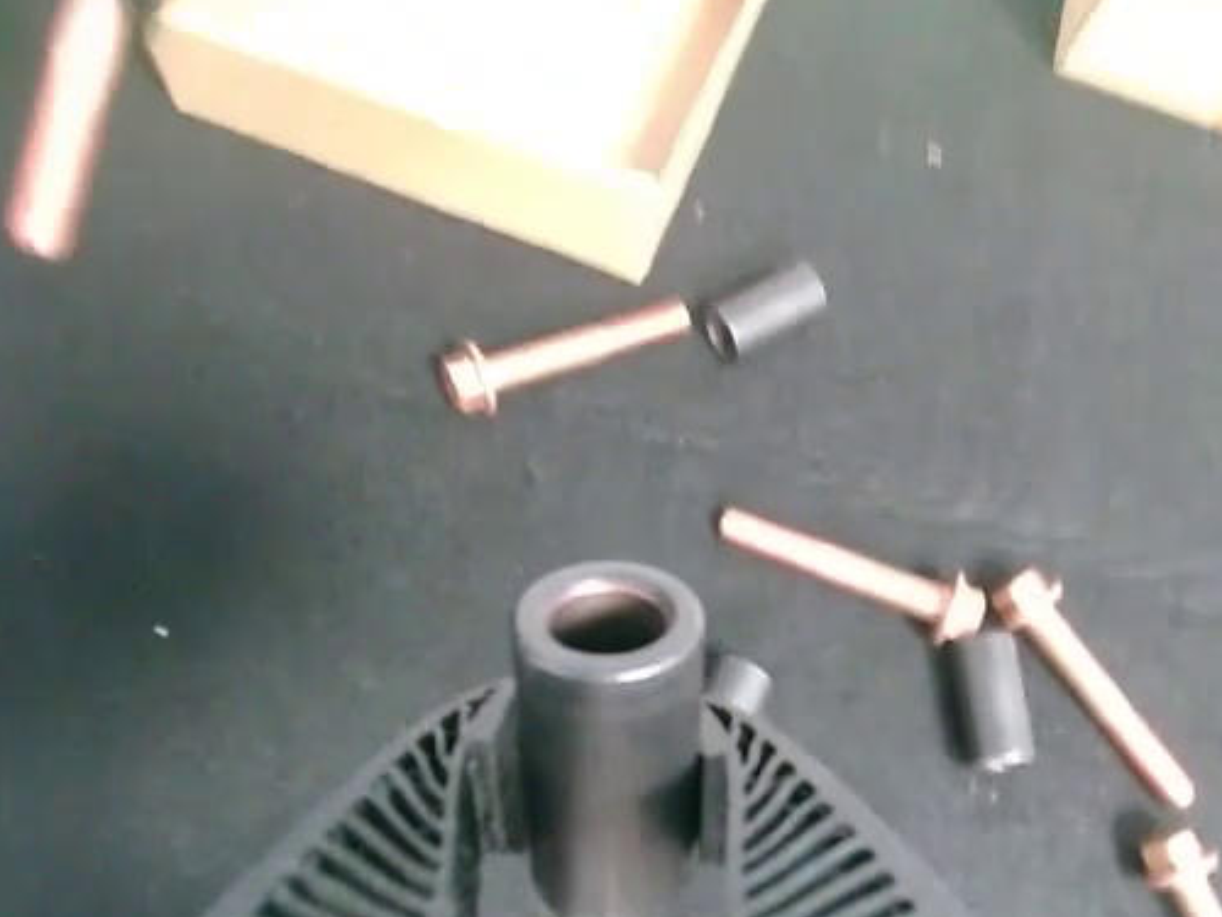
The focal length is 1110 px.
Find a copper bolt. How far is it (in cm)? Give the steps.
Pixel: (947, 607)
Opposite edges: (739, 509), (978, 622)
Span in the image = sqrt((978 - 739)^2 + (622 - 509)^2) = 264 px
Actual span: about 7.5 cm
Depth = focal length * actual span / span in the image = 1110 * 7.5 / 264 = 31.5 cm
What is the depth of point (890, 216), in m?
0.37
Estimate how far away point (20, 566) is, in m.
0.29
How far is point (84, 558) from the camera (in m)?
0.29
